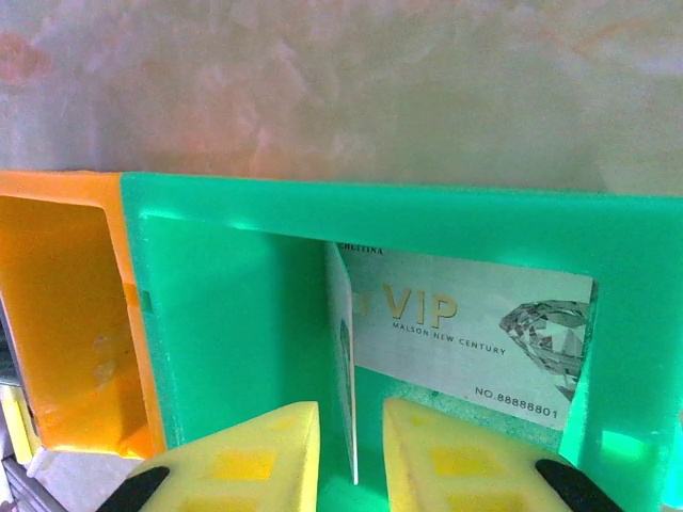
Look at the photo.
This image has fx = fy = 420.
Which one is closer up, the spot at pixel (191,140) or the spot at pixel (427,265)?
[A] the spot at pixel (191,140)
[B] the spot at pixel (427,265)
[B]

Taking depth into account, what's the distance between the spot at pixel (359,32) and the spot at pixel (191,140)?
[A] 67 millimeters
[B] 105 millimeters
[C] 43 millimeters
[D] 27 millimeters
[B]

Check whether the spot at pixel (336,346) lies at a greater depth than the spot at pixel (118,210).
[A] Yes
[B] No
[A]

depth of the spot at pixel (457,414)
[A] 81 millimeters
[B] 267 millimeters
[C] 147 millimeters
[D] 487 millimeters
[C]

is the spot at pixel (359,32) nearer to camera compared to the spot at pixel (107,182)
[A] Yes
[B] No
[B]

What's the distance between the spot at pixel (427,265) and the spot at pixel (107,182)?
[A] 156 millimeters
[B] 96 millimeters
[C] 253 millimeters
[B]

